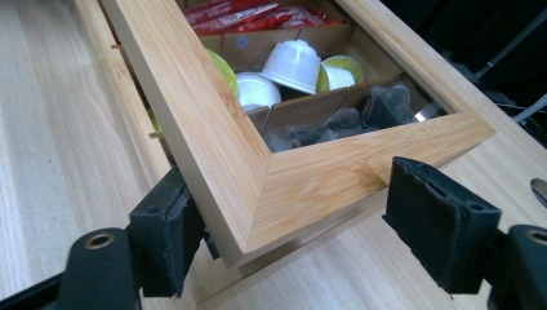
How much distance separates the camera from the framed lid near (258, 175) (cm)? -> 8.4
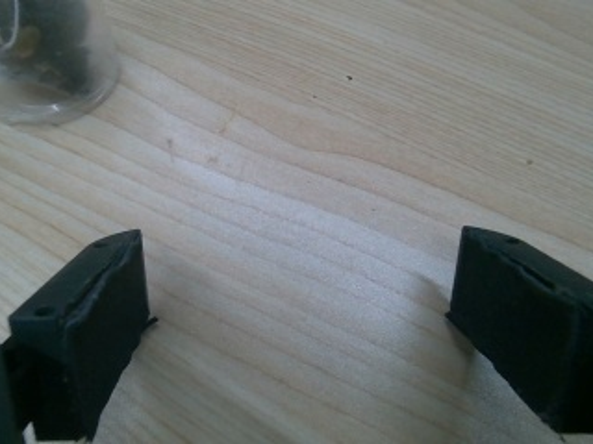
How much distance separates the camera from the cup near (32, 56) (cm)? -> 11.0
